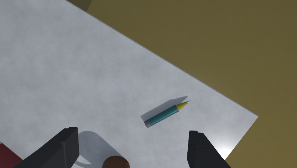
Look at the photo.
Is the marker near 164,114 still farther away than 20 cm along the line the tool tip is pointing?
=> Yes
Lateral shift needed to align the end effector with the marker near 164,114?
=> About 4.4 cm right.
